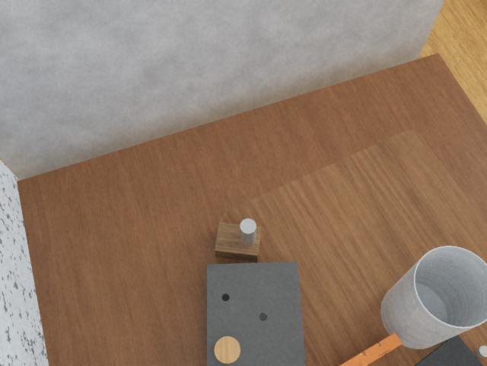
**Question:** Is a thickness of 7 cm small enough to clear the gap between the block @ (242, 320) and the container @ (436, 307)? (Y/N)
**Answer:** Y

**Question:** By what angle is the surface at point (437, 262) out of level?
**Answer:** 90 degrees

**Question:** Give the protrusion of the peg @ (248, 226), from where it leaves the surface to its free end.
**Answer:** 5 cm

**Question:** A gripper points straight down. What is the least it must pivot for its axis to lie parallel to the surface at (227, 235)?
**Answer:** 90 degrees

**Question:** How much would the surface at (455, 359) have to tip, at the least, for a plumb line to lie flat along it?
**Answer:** 90 degrees

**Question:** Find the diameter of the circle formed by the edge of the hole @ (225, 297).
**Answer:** 1 cm

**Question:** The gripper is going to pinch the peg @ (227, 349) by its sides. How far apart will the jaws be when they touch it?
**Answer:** 4 cm

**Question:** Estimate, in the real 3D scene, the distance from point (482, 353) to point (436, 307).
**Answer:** 9 cm

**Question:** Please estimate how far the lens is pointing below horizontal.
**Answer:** 64 degrees

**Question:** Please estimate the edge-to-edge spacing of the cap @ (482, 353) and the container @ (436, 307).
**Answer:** 5 cm

